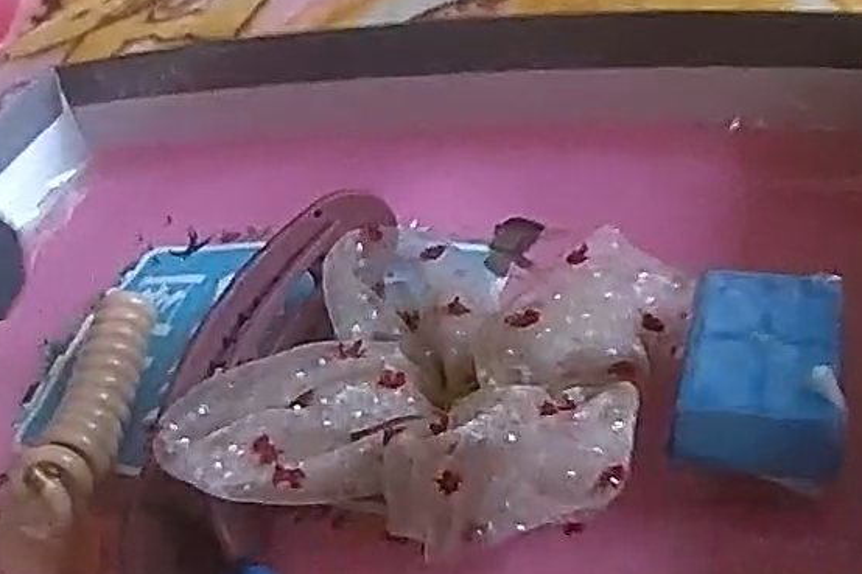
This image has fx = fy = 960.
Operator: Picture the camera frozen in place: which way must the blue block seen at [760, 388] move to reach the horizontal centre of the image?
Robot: left
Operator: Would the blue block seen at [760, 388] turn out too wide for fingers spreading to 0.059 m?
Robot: no
